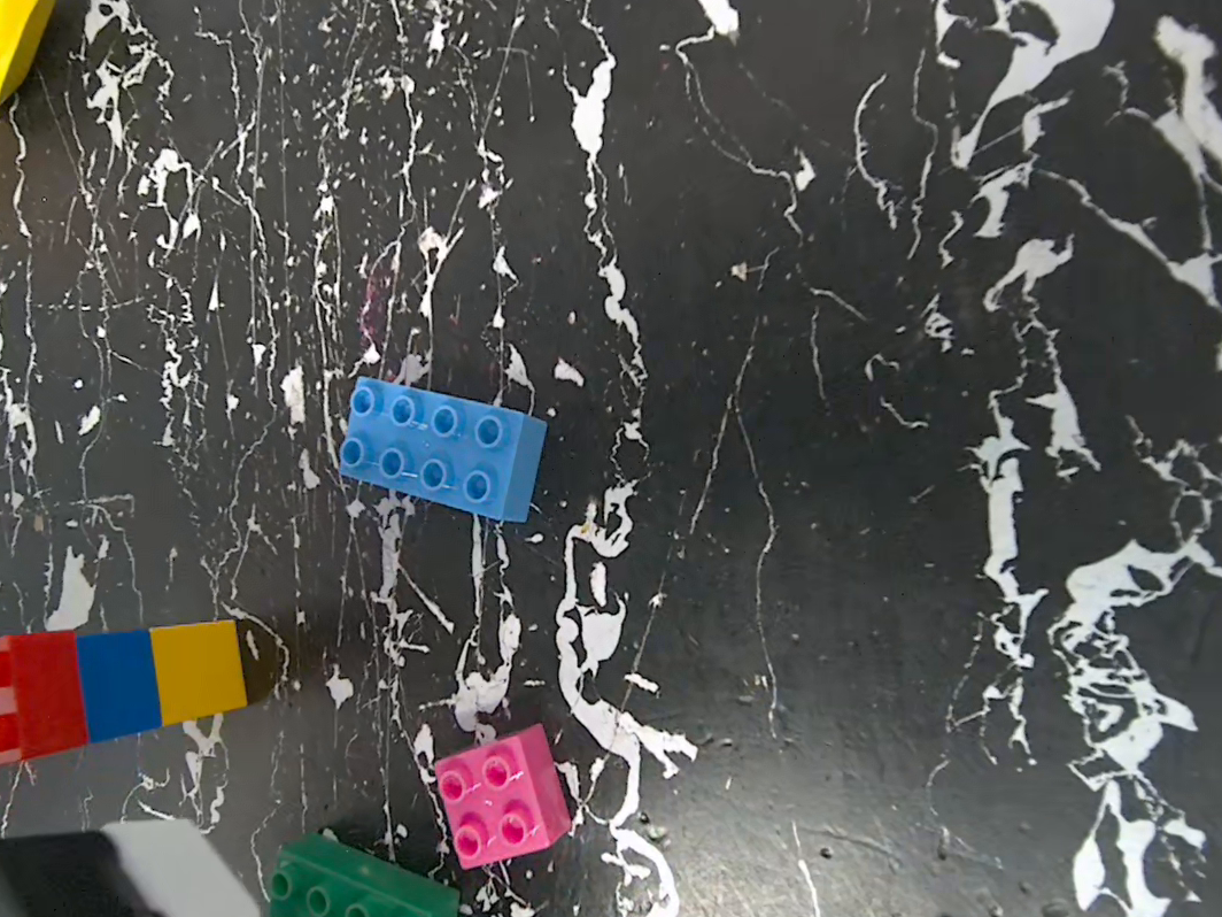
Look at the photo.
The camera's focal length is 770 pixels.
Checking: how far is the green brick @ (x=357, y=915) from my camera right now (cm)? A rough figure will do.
The estimated depth of the green brick @ (x=357, y=915) from the camera is 25 centimeters.
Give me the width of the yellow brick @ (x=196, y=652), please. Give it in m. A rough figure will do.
To fit around the yellow brick @ (x=196, y=652), the fingers should spread 0.03 meters.
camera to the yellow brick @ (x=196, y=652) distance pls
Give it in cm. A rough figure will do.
The camera sees the yellow brick @ (x=196, y=652) at a depth of 28 centimeters.
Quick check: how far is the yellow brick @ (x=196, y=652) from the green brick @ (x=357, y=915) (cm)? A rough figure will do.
In the real scene, the yellow brick @ (x=196, y=652) and the green brick @ (x=357, y=915) are separated by 10 centimeters, point to point.
